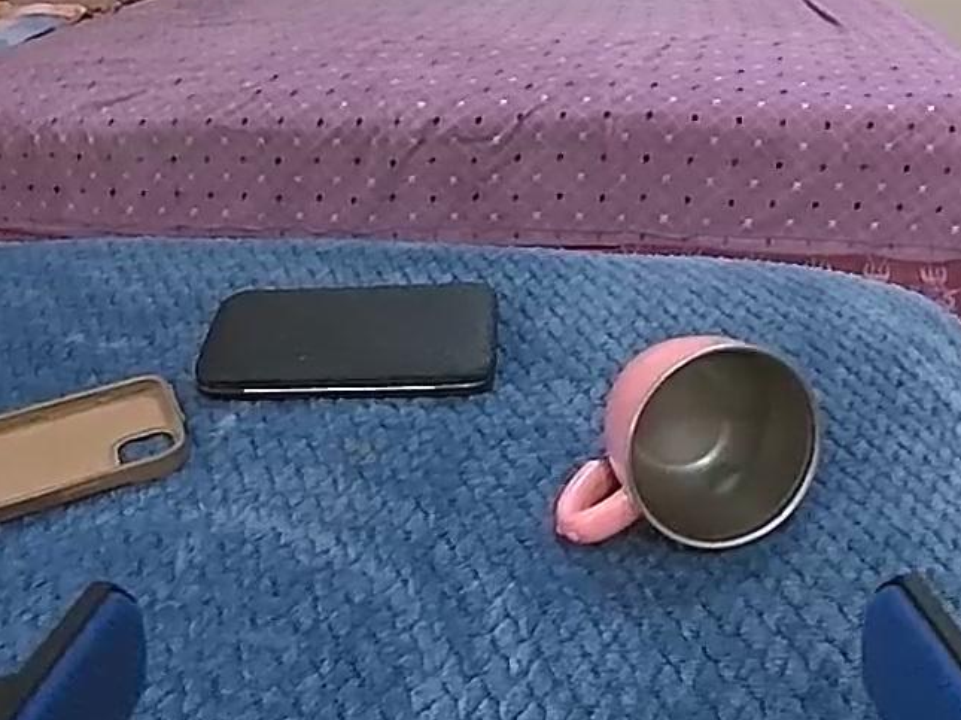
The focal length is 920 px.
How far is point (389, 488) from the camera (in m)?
0.39
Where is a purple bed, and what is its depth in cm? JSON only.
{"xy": [437, 88], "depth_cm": 110.2}
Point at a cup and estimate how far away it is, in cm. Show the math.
Location: (705, 446)
Edge pixels: (681, 545), (699, 334)
Apparent size = √((699 - 681)² + (545 - 334)²) = 212 px
Actual size ≈ 8.1 cm
Distance from the camera = focal length × actual size / apparent size = 920 × 8.1 / 212 = 35.2 cm
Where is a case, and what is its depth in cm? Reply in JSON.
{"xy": [42, 456], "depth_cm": 40.9}
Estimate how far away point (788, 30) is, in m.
1.30
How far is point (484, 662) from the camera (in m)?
0.30
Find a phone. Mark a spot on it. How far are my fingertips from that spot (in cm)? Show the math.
Where the fingertips would meet: pixel (505, 574), depth ≈ 12.9 cm
Phone: pixel (350, 342), depth ≈ 46.9 cm
Forward = object depth - fingertip depth = 46.9 - 12.9 = 34.0 cm
Right of the fingertips ≈ -7.7 cm
Down from the fingertips ≈ -2.6 cm
Total distance = √(forward² + right² + down²) = √(34.0² + (-7.7)² + (-2.6)²) = 35.0 cm
